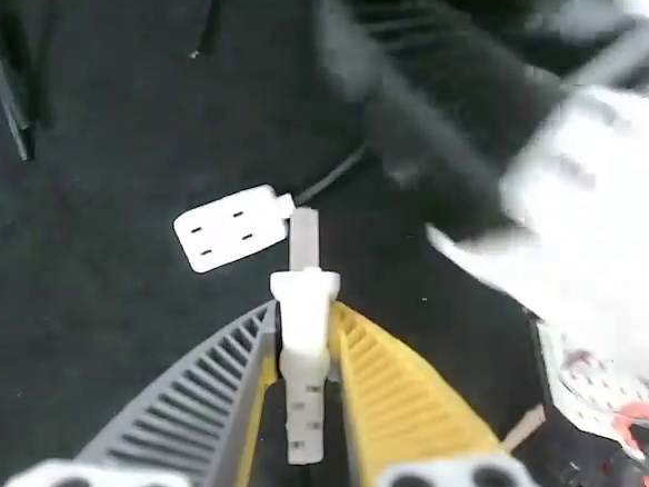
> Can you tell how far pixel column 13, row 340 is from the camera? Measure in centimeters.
Somewhere near 27.3 cm.
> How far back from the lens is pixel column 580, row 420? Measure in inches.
Depth: 10.1 in.
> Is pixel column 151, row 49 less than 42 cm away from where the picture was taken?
yes
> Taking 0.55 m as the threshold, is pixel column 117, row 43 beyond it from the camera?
no
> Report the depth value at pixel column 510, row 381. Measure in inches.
It's 10.9 in away.
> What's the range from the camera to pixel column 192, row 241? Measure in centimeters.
I'd estimate 25.2 cm.
